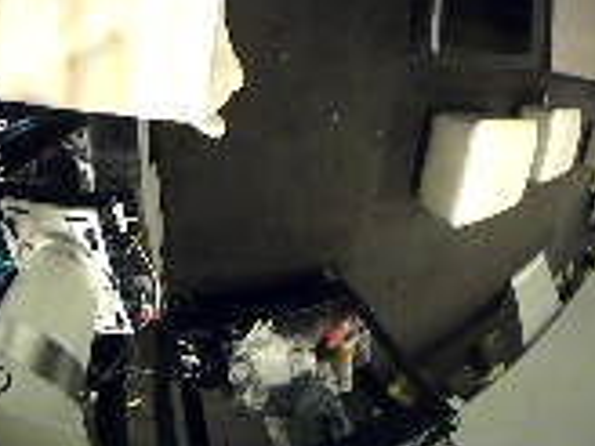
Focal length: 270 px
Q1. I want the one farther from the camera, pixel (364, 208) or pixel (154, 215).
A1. pixel (364, 208)

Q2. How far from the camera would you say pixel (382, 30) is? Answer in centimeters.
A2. around 85.1 cm

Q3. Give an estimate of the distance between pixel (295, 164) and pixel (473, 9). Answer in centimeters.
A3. around 119.6 cm

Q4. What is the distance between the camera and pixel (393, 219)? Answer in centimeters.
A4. around 136.1 cm

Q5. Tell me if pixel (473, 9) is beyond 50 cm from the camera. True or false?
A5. true

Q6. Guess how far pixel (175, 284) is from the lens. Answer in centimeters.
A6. around 116.8 cm

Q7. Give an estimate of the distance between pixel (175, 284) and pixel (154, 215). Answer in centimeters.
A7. around 43.8 cm

